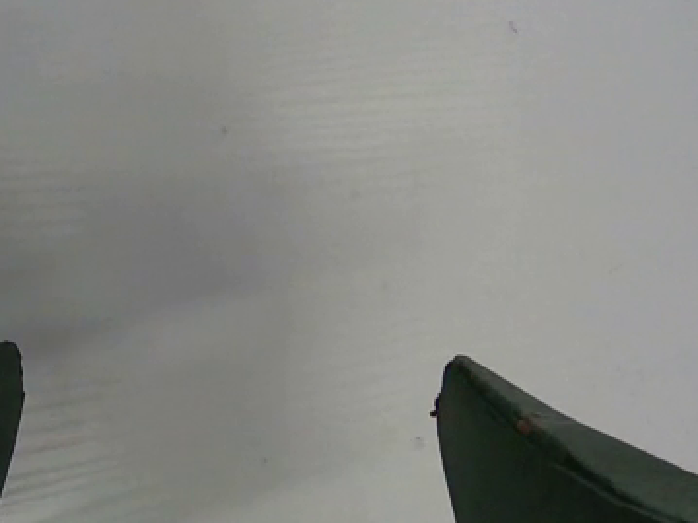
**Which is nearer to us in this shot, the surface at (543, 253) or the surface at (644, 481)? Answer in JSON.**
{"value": "surface at (644, 481)"}

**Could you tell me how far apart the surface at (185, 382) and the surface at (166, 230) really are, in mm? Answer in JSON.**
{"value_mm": 41}

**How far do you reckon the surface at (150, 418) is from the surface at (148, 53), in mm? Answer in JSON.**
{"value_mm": 93}

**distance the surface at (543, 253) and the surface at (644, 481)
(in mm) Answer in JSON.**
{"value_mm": 172}

